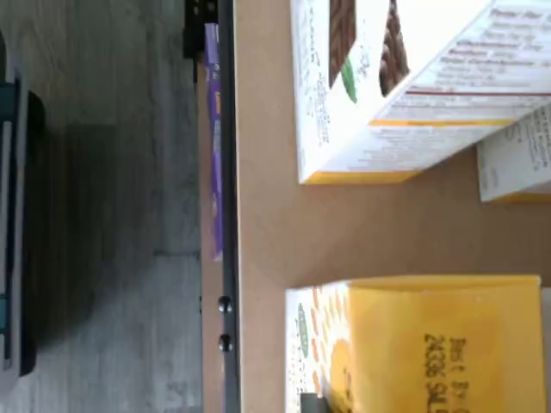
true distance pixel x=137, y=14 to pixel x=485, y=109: 101.6cm.
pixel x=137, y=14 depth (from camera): 103.4cm.
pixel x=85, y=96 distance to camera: 98.8cm.
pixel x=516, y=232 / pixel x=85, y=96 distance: 90.4cm.
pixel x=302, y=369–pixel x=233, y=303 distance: 8.0cm.
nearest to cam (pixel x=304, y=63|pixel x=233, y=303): Pixel x=304, y=63.
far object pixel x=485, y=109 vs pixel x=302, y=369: Pixel x=302, y=369.
